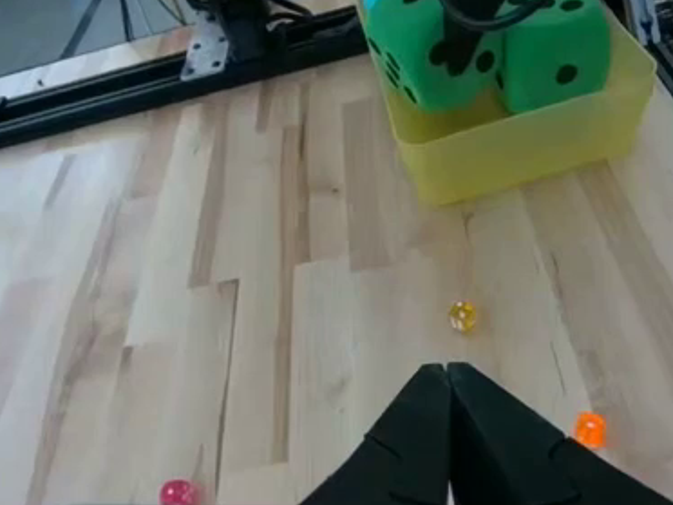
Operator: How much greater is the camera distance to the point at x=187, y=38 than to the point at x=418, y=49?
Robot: About 343 millimeters.
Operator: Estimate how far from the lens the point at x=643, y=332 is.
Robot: 330 millimeters or so.
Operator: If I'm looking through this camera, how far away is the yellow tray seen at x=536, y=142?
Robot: Around 406 millimeters.
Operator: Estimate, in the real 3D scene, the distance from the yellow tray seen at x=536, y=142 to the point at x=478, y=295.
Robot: That's roughly 119 millimeters.
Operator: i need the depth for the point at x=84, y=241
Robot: Depth: 549 millimeters.
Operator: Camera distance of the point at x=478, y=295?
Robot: Close to 382 millimeters.
